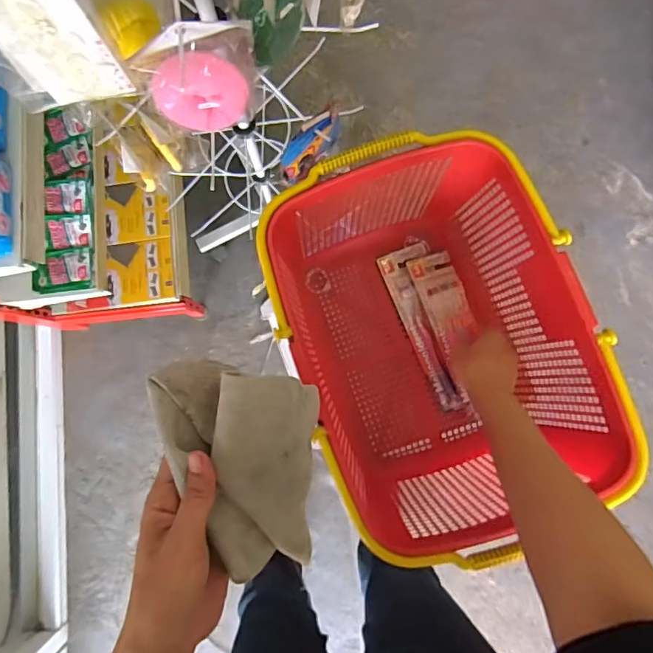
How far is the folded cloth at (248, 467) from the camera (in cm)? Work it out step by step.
Edge pixels: (233, 368), (233, 582)
Physical size ≈ 14.1 cm
Size in the image = 582 - 368 = 214 px
Focal length ≈ 500 px
Distance = focal length · physical size / size in the image = 500 · 14.1 / 214 = 32.9 cm
